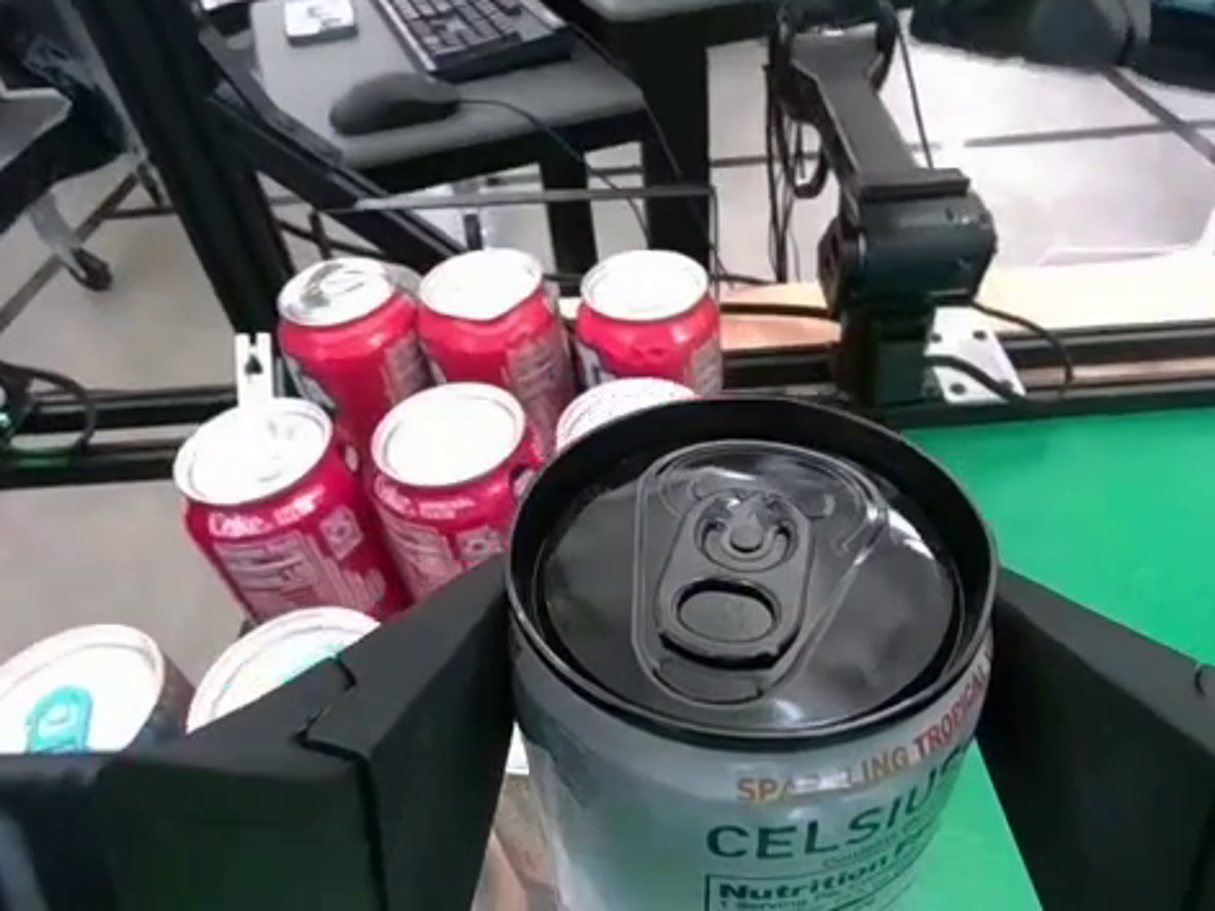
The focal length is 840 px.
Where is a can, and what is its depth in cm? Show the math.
Location: (751, 553)
Opposite edges: (514, 654), (989, 654)
Size in the image = 989 - 514 = 475 px
Actual size ≈ 4.8 cm
Distance = focal length * actual size / size in the image = 840 * 4.8 / 475 = 8.5 cm
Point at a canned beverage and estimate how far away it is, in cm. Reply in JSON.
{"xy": [88, 692], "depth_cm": 21.3}
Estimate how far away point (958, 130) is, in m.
2.862
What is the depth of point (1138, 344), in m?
0.558
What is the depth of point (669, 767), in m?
0.076
